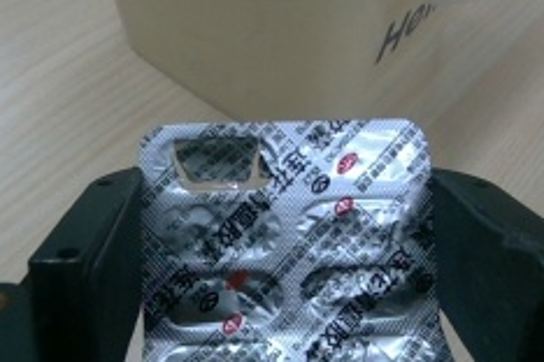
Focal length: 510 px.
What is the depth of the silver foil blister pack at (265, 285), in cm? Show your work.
Actual size: about 5.4 cm
Edge pixels: (145, 285), (433, 285)
Size in the image = 433 - 145 = 288 px
Distance from the camera = focal length * actual size / size in the image = 510 * 5.4 / 288 = 9.6 cm
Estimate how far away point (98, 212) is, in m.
0.082
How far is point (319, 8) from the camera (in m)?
0.170
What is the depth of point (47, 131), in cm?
24.6
